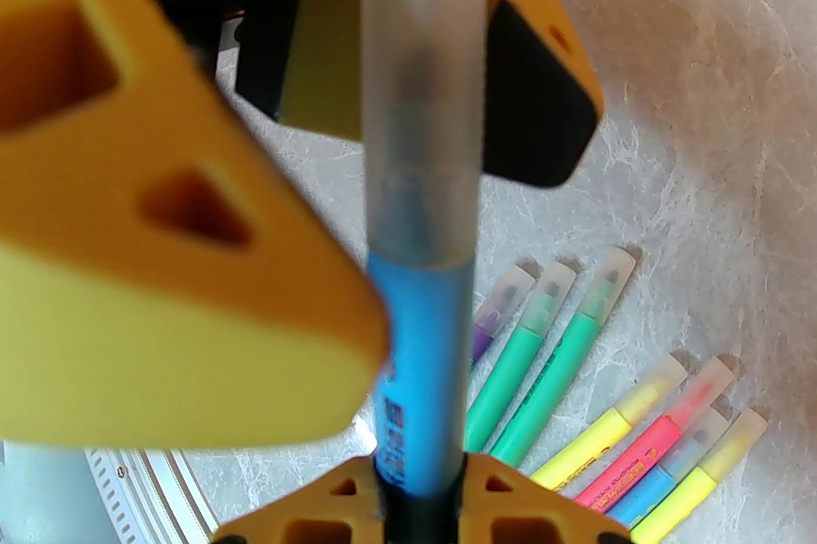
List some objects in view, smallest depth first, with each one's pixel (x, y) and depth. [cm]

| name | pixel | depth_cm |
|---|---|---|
| pink highlighter pen | [711, 381] | 19.3 |
| yellow highlighter pen | [657, 383] | 20.5 |
| green highlighter pen | [551, 385] | 22.4 |
| green highlighter pen | [555, 280] | 24.8 |
| purple highlighter pen | [496, 309] | 25.4 |

